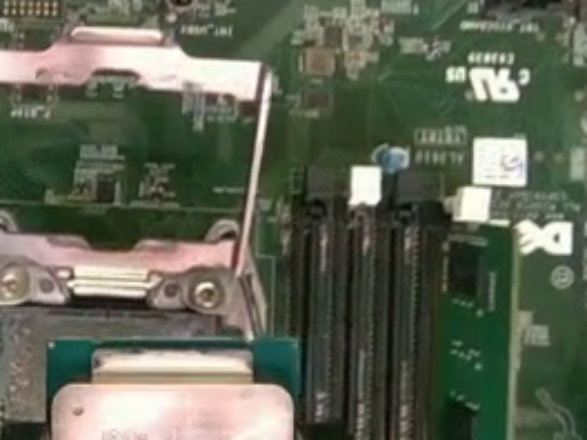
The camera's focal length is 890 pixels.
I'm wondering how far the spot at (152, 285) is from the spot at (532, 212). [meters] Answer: 0.095 meters.
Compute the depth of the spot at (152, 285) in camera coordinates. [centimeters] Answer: 21.0 centimeters.
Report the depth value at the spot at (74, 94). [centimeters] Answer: 20.9 centimeters.
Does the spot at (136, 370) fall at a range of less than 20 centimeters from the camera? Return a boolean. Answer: True
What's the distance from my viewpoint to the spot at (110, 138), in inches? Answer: 8.3 inches.
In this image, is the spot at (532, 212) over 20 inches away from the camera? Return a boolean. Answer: False
